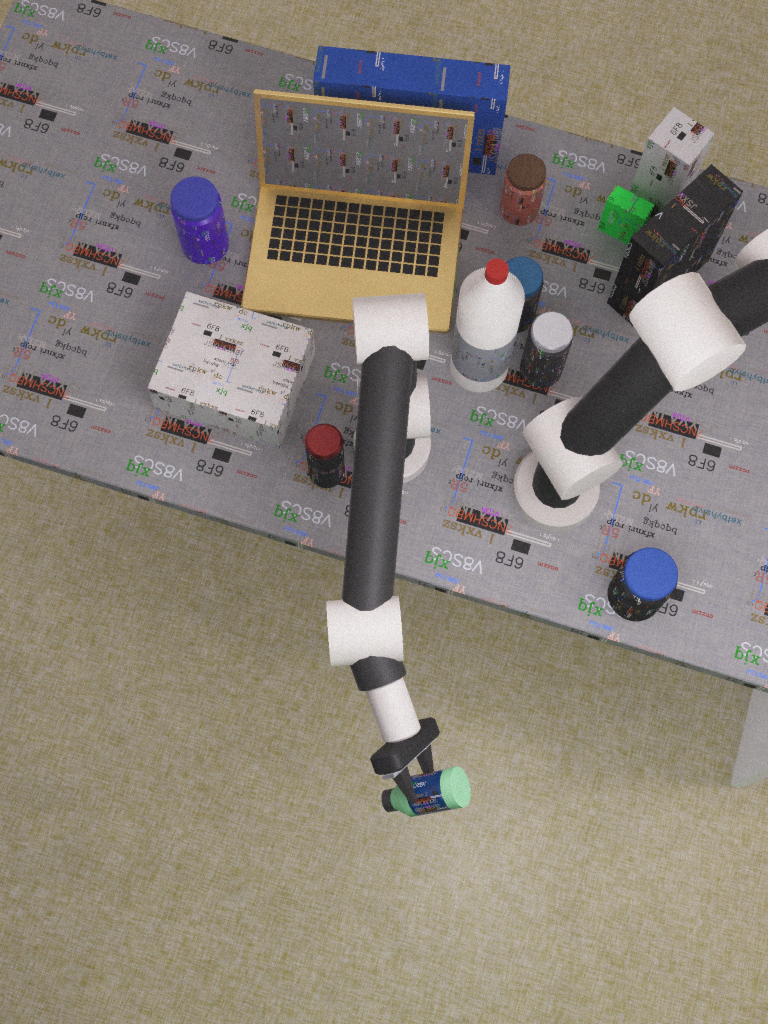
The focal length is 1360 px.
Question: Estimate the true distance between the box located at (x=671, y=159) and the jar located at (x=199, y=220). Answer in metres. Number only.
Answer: 0.69

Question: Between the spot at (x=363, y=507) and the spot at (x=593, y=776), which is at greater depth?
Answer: spot at (x=593, y=776)

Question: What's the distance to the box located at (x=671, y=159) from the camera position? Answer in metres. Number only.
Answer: 1.96

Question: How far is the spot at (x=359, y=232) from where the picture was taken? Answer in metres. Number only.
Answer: 2.10

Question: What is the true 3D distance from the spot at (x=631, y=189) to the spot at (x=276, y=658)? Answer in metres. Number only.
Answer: 1.16

